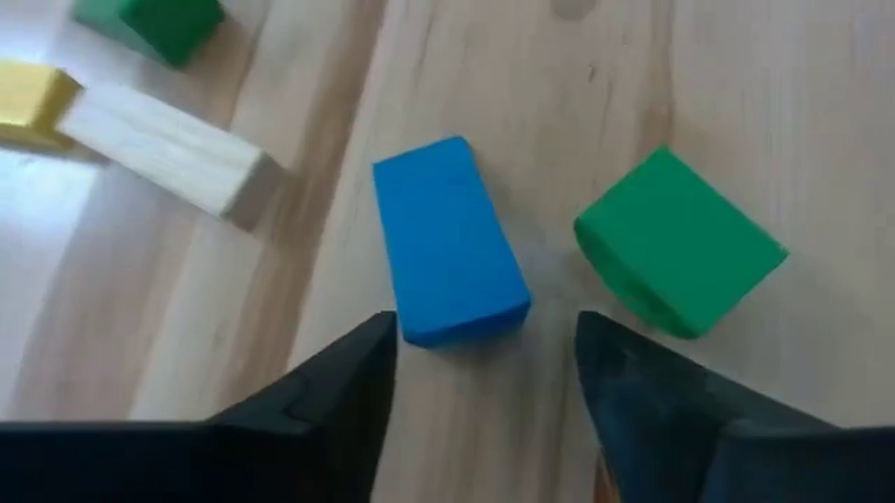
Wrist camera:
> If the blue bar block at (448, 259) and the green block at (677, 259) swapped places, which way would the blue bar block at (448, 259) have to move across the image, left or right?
Right.
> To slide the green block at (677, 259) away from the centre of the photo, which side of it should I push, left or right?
Left.
